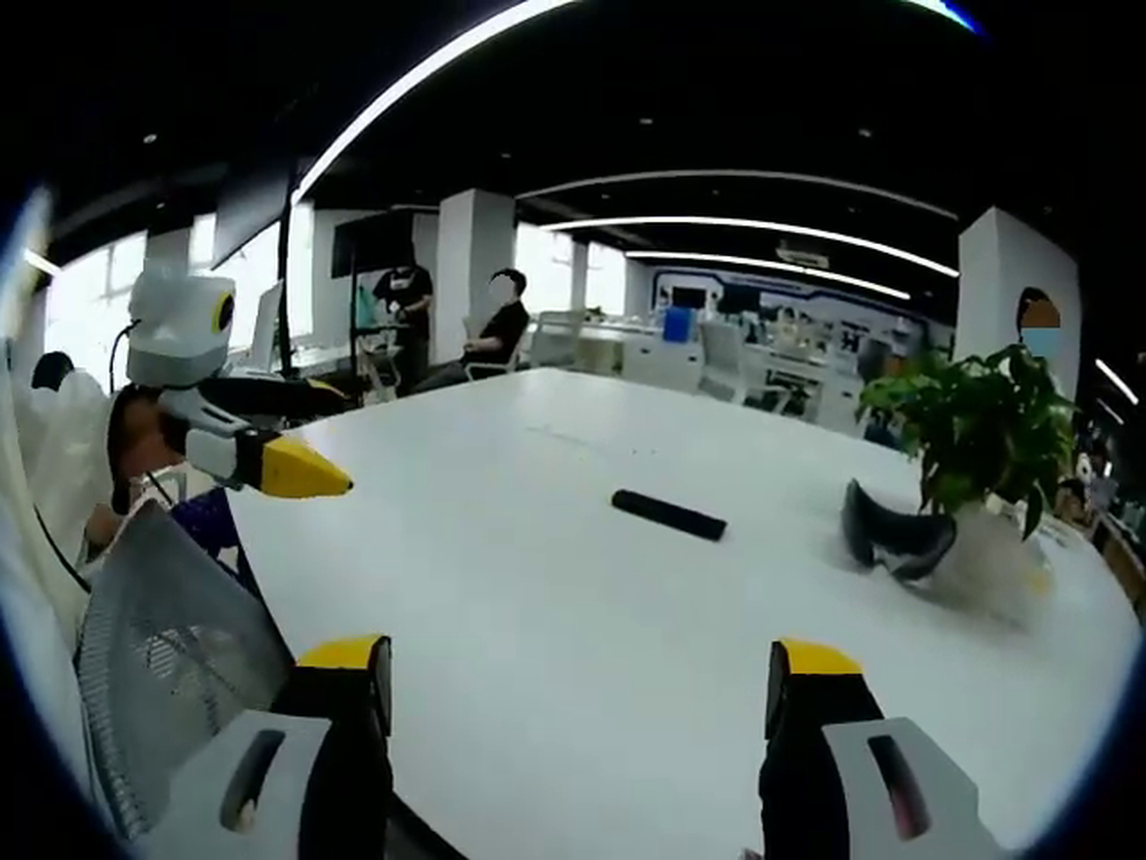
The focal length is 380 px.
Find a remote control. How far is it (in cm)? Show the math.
Position in the image: (668, 516)
Endpoints: (613, 496), (724, 532)
Size in pixels = sqrt((724 - 613)^2 + (532 - 496)^2) = 117 px
True size ≈ 14.8 cm
Depth = focal length * true size / size in pixels = 380 * 14.8 / 117 = 48.1 cm
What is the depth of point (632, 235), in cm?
510.8
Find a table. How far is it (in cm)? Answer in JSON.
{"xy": [538, 663], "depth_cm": 25.4}
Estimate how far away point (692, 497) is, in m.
0.510
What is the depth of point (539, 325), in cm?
264.3
